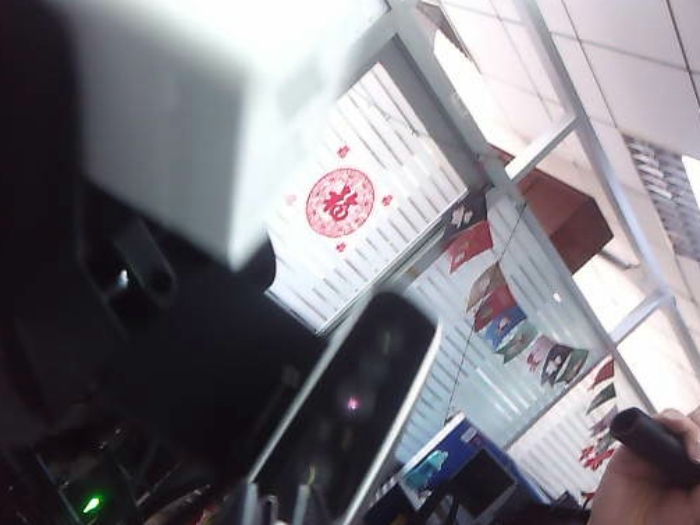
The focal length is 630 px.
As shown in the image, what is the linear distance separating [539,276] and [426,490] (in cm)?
96.2

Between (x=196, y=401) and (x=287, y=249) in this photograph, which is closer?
(x=196, y=401)

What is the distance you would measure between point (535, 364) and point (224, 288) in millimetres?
2687

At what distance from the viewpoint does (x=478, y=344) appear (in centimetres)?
252.3

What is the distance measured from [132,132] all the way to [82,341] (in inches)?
2.38

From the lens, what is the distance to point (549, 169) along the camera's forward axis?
298.0 centimetres

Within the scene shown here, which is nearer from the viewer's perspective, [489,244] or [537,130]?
[489,244]

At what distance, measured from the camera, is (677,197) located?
8.569 feet

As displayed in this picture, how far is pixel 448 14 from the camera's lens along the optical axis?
9.706 feet

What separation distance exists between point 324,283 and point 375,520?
1050mm

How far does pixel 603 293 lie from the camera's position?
3.037 m

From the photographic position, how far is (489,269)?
2.376 metres

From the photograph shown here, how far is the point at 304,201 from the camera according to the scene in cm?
201.0

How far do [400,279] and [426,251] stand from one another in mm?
136

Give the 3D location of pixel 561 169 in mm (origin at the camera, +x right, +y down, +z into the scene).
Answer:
(975, -431, 2931)

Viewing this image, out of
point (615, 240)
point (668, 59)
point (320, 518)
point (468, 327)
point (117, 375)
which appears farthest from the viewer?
point (615, 240)

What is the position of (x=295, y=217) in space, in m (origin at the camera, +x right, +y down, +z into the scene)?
(-0.175, -0.143, 2.022)

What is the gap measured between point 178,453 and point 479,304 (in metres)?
2.349

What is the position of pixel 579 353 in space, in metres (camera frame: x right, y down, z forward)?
(0.988, 0.389, 2.770)

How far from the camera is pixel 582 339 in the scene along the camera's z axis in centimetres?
273.9

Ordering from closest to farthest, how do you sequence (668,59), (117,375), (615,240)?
(117,375), (668,59), (615,240)

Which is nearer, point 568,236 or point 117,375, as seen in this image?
point 117,375

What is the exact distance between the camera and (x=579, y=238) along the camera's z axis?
2841 mm
